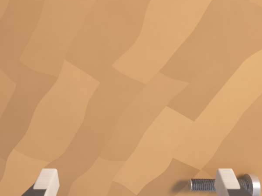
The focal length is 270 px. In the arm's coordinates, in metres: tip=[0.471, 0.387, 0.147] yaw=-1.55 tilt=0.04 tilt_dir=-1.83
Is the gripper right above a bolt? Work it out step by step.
Bolt: pixel (209, 183)
Spot straight below the gripper: (132, 93)
Gap right in the picture ≈ 0.071 m
Gap up in the picture ≈ -0.088 m
Picture right, in the arm's axes = (cos(yaw), sin(yaw)) = (cos(-1.55), sin(-1.55)) = (0.021, -1.000)
Picture up, in the arm's axes = (-sin(yaw), cos(yaw)) = (1.000, 0.021)
Move = gap right × picture right + gap up × picture up = 0.071 × (0.021, -1.000) + (-0.088) × (1.000, 0.021) = (-0.087, -0.073) m
New position = tip + move = (0.471, 0.387) + (-0.087, -0.073) = (0.384, 0.314) m
Distance to move = √((-0.087)² + (-0.073)²) = 0.114 m
Lined up (within 0.02 m)? 0.114 ≥ 0.02, so no
